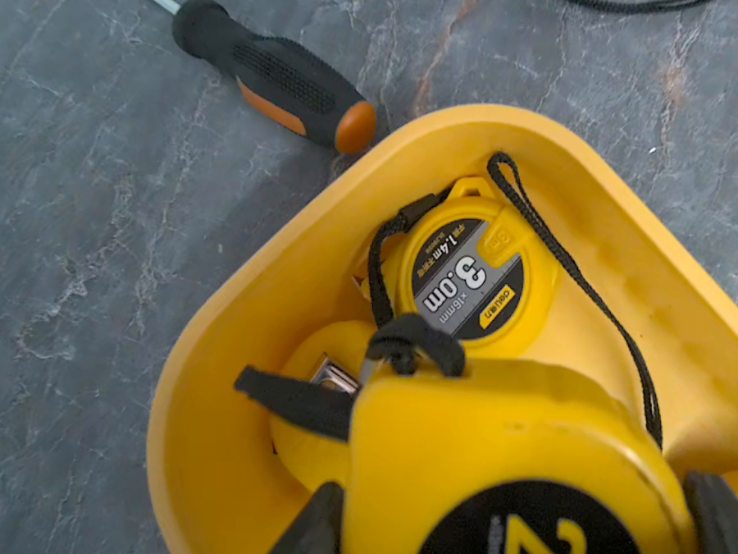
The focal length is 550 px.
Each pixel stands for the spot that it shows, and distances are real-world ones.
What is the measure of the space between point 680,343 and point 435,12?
0.558 feet

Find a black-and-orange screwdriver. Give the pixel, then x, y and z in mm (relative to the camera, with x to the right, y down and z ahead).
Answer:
(261, 67), at (-40, -78, 228)

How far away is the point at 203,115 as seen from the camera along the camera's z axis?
27.0 cm

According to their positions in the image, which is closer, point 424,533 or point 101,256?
point 424,533

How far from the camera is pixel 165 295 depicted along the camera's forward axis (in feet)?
0.881

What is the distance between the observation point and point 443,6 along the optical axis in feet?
0.786

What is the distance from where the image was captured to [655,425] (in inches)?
7.56

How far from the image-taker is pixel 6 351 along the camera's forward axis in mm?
288

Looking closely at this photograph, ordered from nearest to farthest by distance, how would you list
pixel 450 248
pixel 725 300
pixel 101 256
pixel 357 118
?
pixel 725 300 < pixel 450 248 < pixel 357 118 < pixel 101 256

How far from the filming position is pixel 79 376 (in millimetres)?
277

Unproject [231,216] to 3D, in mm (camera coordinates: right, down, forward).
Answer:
(-56, -27, 262)

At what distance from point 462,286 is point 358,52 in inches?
4.74

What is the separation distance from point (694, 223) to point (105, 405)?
10.04 inches

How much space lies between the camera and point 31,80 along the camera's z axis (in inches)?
11.75

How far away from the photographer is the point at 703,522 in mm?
71

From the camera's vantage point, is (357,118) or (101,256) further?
(101,256)

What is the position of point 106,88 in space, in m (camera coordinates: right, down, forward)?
(-0.116, -0.084, 0.286)

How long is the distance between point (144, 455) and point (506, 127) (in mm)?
196
